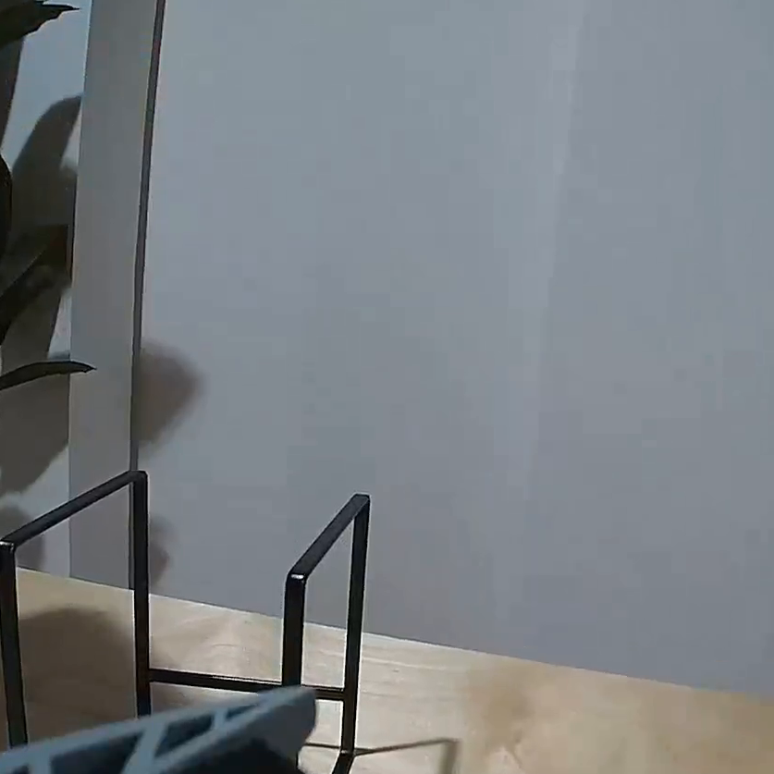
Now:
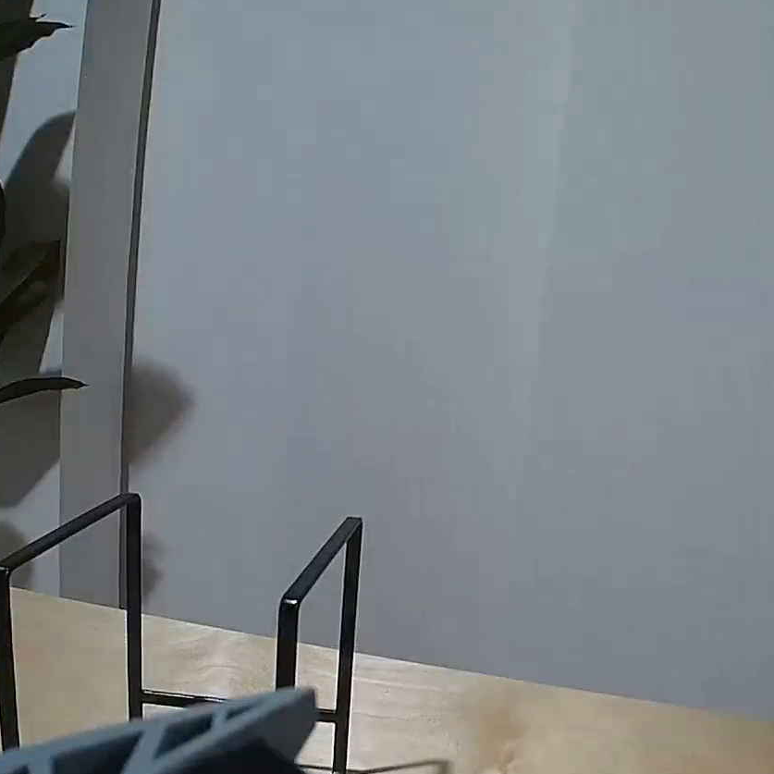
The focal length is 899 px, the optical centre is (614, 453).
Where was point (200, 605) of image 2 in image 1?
[208, 587]
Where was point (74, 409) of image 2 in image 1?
[83, 393]
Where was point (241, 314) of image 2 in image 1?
[249, 299]
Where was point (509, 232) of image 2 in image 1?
[517, 216]
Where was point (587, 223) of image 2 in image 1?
[596, 206]
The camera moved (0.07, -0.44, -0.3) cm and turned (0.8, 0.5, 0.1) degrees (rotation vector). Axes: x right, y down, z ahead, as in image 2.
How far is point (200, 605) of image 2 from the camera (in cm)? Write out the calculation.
In image 1: (208, 587)
Lens distortion: too large to triangulate
Depth ~ 169.2 cm
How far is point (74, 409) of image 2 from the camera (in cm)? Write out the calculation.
In image 1: (83, 393)
Lens distortion: too large to triangulate
Depth ~ 148.4 cm
